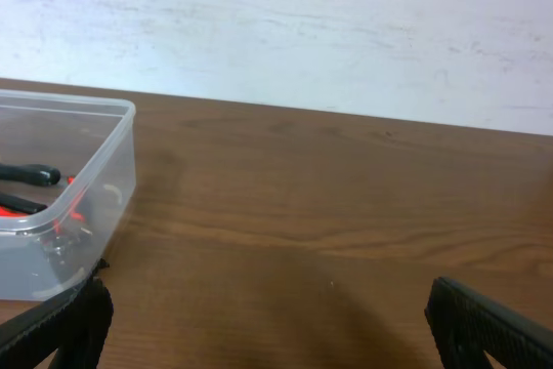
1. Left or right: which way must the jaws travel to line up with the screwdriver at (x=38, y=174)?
Left
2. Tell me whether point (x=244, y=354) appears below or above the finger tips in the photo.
Below
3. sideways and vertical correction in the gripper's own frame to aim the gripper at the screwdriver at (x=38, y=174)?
Left by 10 inches and down by 3 inches
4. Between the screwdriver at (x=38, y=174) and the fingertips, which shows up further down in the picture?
The fingertips
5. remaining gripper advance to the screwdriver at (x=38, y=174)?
10 inches
